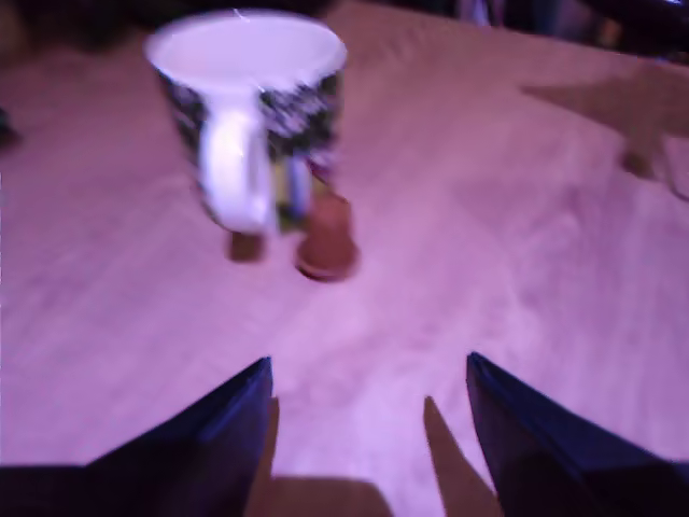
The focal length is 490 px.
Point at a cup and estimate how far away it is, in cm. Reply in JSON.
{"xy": [244, 148], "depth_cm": 18.5}
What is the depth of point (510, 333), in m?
0.197
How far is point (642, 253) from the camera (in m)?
0.231
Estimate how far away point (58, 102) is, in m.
0.332
